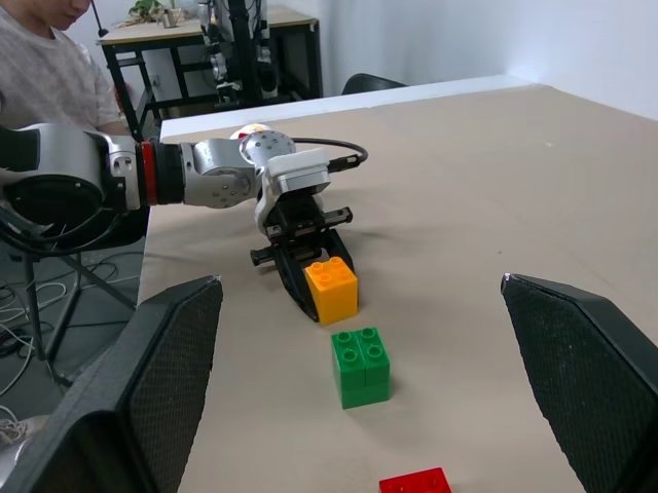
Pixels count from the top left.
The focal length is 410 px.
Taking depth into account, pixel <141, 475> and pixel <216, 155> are 33.2 cm apart.
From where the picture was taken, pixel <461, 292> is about 33.2 cm away.
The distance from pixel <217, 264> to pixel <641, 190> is 47.0 cm.
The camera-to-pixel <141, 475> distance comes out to 6.1 cm.
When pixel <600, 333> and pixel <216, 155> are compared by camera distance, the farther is pixel <216, 155>.
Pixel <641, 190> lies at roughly 45.8 cm from the camera.
